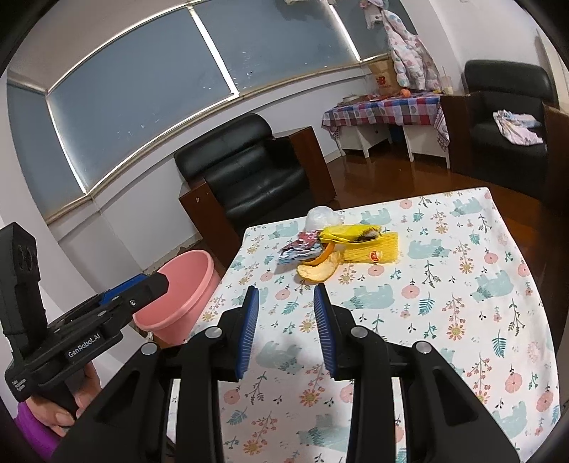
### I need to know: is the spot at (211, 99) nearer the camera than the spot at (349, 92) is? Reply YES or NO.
YES

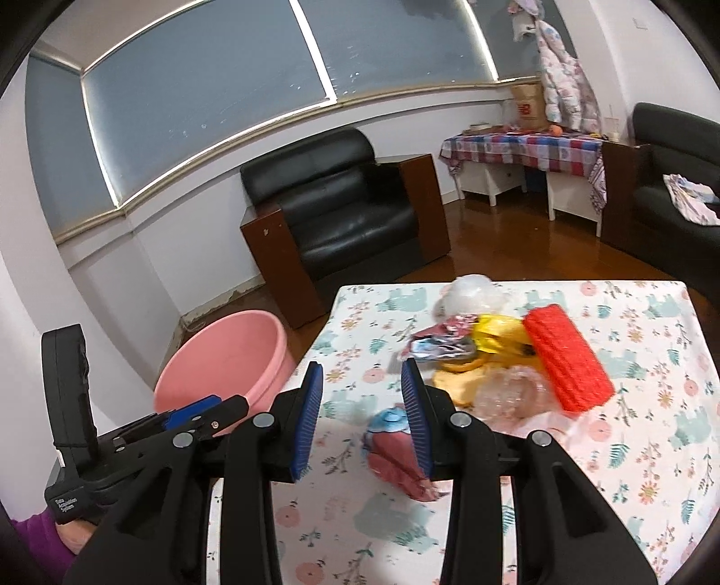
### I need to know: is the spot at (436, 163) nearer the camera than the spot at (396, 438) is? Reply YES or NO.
NO

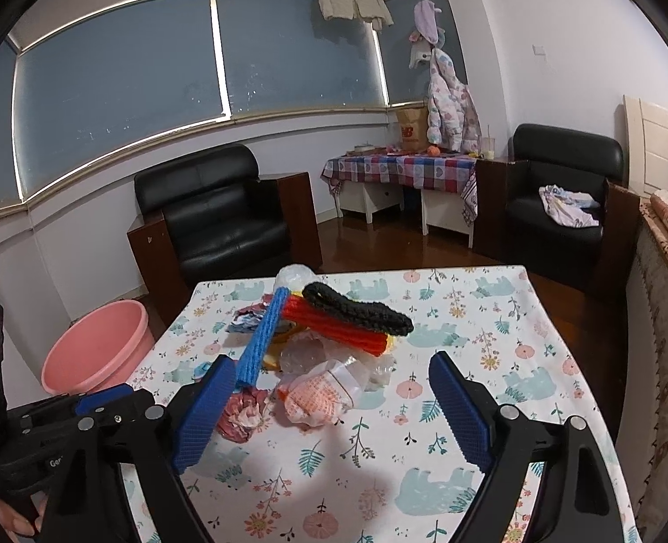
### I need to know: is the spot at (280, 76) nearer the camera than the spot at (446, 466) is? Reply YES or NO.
NO

